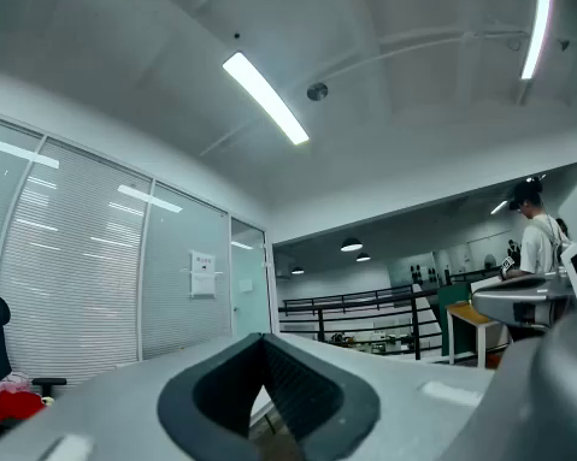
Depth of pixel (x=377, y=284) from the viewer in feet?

Around 20.2 feet

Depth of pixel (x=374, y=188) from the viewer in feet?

Around 8.7 feet

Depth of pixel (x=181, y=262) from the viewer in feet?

Around 5.1 feet

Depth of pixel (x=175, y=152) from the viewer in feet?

Around 5.8 feet

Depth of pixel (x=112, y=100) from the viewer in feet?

Around 3.7 feet

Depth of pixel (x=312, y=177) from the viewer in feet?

Around 10.4 feet

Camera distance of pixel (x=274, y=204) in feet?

Around 11.2 feet

